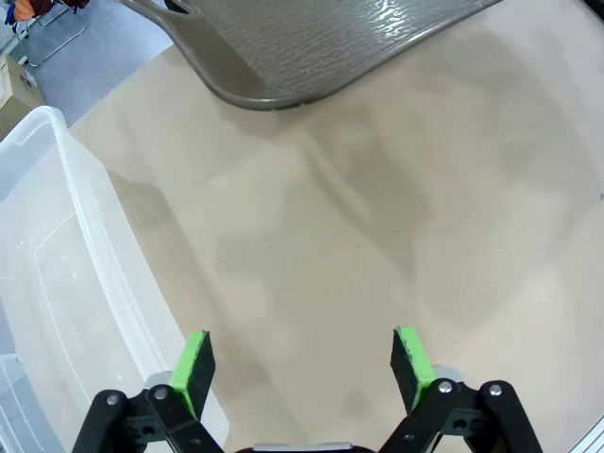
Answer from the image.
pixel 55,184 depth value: 30.6 cm
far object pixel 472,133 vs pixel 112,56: Pixel 112,56
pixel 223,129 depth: 29.2 cm
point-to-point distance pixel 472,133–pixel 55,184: 42.9 cm
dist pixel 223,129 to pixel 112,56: 173.0 cm
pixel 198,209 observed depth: 28.1 cm
